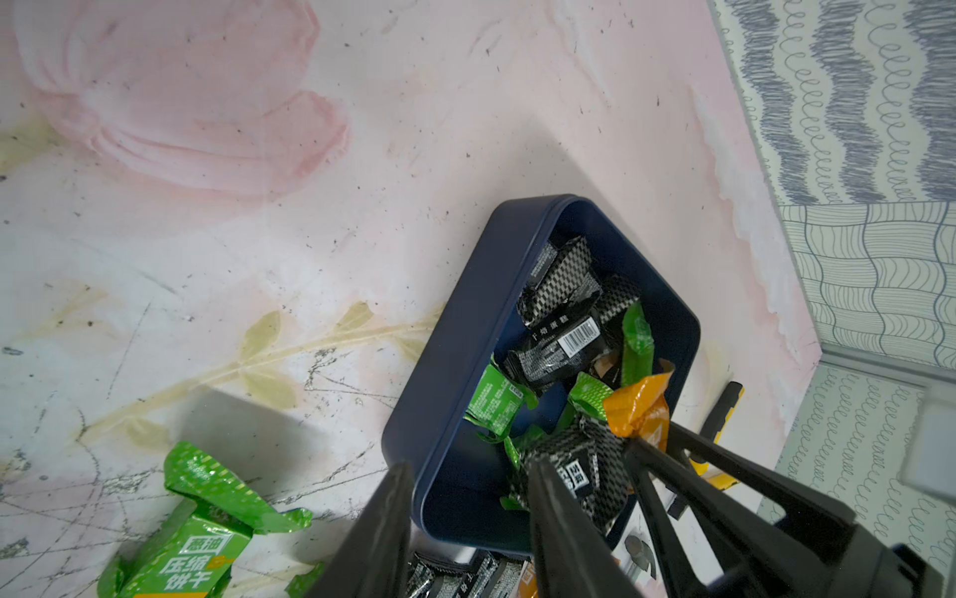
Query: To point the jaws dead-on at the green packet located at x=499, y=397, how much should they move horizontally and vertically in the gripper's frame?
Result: 1.9 centimetres to the right; 6.9 centimetres down
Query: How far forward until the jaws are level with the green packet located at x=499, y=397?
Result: 10.5 centimetres
